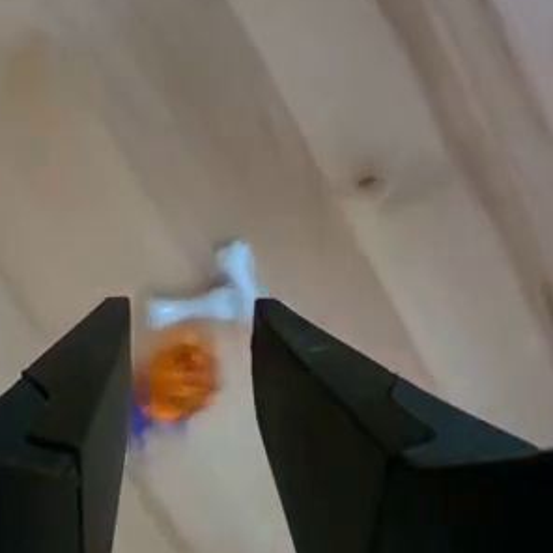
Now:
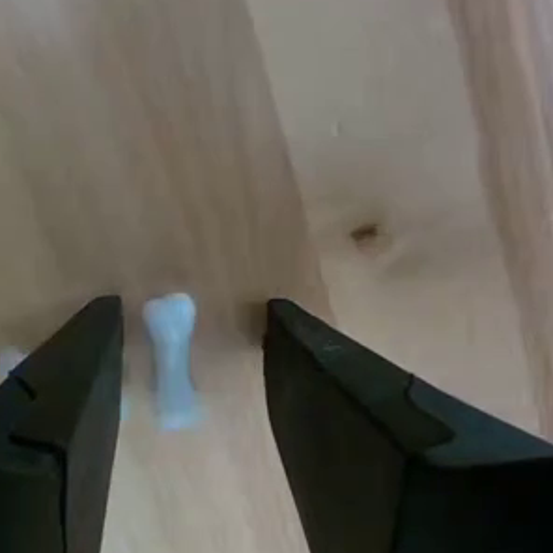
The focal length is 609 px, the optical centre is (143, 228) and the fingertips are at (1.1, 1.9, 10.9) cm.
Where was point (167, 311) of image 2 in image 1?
[233, 255]
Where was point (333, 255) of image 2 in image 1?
[350, 199]
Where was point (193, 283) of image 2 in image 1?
[253, 233]
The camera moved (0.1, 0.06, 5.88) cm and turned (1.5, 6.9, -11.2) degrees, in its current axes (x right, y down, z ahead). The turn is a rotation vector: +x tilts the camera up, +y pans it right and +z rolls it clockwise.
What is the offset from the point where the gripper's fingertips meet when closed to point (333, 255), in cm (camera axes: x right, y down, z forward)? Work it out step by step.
Same point in image 1: (350, 199)
Lens distortion: small
With the camera's turn undone = (350, 199) rotated by (-1.5, -6.9, 11.2) degrees = (272, 248)
Parallax in x = 272 - 333 = -61 px
Pixels from centre = 272 - 143 = 129 px
Depth = (focal length * move right - pixels from centre * move ahead) / parallax = (609 * 0.1 - 129 * 5.88) / (-61) = (60.9 - 758.52) / (-61) = -697.62 / (-61) = 11.4 cm
Right of the camera = (x - centre x) * depth / focal length = (333 - 143) * 11.4 / 609 = 3.6 cm
Down from the camera = (y - centre y) * depth / focal length = (255 - 228) * 11.4 / 609 = 0.5 cm
From the fingertips = (right, down, depth) - fingertips = (3.6, 0.5, 11.4) - (1.1, 1.9, 10.9) = (2.5, -1.4, 0.5) cm
If I closed now, would that point be between the fingertips? maybe
